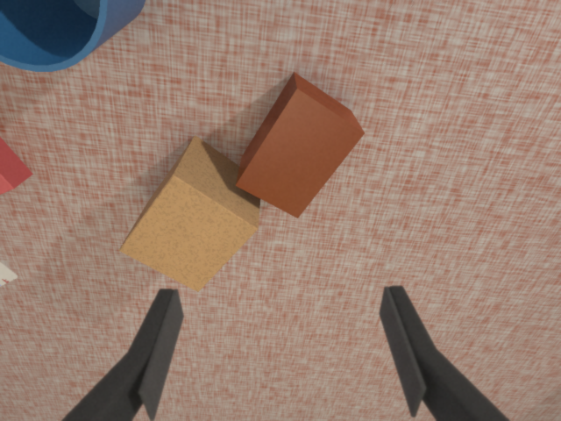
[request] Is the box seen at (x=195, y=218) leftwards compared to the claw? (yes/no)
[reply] Yes
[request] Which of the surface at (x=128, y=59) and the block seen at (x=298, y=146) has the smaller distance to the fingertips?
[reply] The block seen at (x=298, y=146), it's closer.
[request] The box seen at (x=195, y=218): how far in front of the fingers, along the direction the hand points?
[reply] The box seen at (x=195, y=218): 4.6 inches.
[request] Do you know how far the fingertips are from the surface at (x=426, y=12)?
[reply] Looks like 8.9 inches.
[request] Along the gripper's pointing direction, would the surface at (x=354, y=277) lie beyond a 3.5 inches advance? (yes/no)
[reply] Yes
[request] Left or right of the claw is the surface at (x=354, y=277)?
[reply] Should be right.
